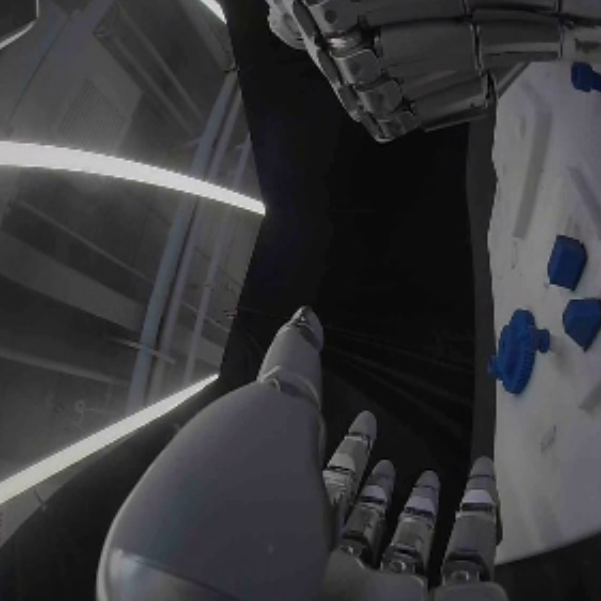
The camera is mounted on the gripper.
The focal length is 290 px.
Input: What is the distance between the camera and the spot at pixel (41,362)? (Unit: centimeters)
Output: 154.7
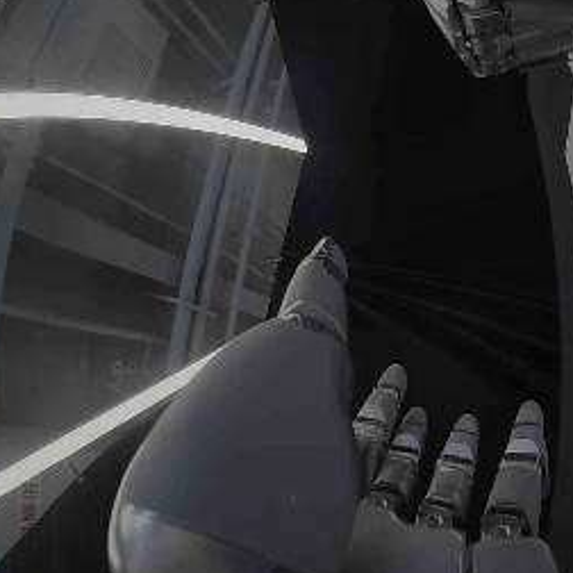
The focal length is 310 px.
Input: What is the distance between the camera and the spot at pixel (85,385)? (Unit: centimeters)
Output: 204.4
